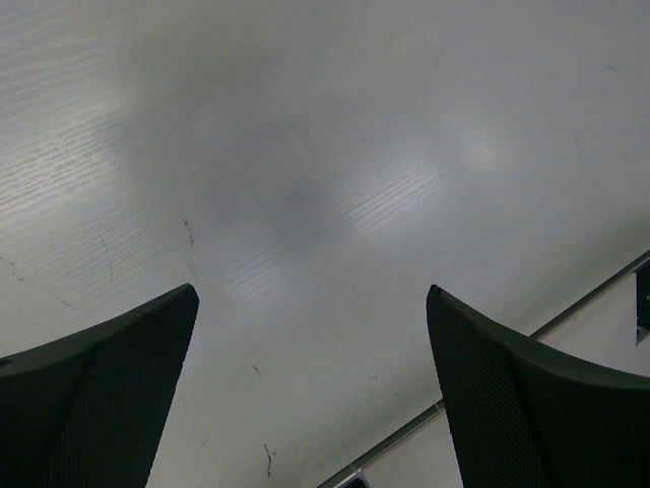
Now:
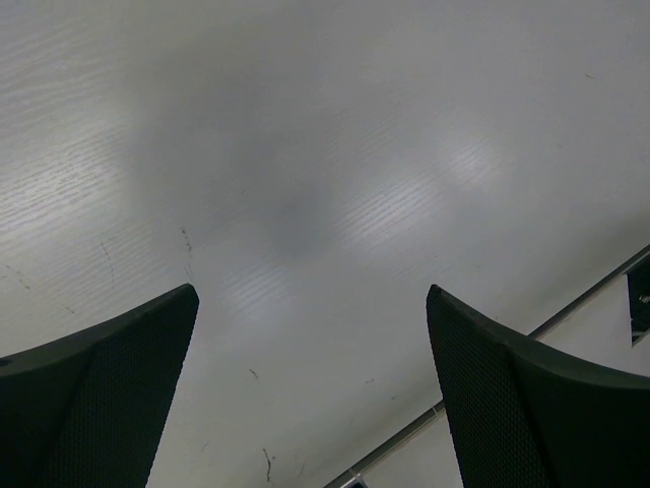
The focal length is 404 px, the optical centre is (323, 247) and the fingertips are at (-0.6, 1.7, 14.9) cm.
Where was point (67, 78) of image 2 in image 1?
[62, 58]
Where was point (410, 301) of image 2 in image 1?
[415, 297]
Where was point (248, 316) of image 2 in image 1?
[251, 311]
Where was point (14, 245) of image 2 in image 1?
[7, 235]
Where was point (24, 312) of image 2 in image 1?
[18, 305]
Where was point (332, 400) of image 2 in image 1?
[335, 396]
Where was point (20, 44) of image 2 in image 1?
[11, 18]
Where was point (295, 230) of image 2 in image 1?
[299, 223]
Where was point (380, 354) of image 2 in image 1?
[384, 350]
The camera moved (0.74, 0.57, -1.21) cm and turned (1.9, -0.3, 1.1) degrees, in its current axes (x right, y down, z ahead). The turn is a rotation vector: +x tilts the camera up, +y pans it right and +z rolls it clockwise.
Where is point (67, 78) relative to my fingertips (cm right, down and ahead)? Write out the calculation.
In image 1: (62, 58)
Lens distortion: small
Corrected for the turn = (62, 58) rotated by (-1.9, 0.3, -1.1) degrees = (65, 80)
Shift in x = 65 - 67 = -2 px, too small to triangulate
Depth ~ 23.9 cm
Right of the camera ~ -15.3 cm
Down from the camera ~ -10.1 cm
Offset = (right, down, depth) - fingertips = (-15.3, -10.1, 23.9) - (-0.6, 1.7, 14.9) = (-14.7, -11.8, 9.0) cm
Between the fingers? no
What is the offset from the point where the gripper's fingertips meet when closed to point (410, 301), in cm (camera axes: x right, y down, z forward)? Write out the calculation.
In image 1: (415, 297)
Lens distortion: small
Corrected for the turn = (415, 297) rotated by (-1.9, 0.3, -1.1) degrees = (419, 309)
Shift in x = 419 - 410 = 9 px, too small to triangulate
Depth ~ 38.3 cm
Right of the camera = (x - centre x) * depth / focal length = (410 - 323) * 38.3 / 404 = 8.2 cm
Down from the camera = (y - centre y) * depth / focal length = (301 - 247) * 38.3 / 404 = 5.1 cm
Offset = (right, down, depth) - fingertips = (8.2, 5.1, 38.3) - (-0.6, 1.7, 14.9) = (8.8, 3.4, 23.4) cm
Between the fingers? no
